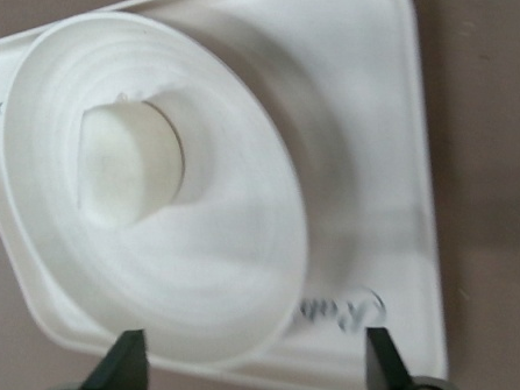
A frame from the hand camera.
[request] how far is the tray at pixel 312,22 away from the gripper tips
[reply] 13.4 cm.
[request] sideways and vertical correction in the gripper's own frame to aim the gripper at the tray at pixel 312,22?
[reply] Right: 2.3 cm; up: 12.3 cm.
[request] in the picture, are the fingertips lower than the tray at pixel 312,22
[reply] Yes.
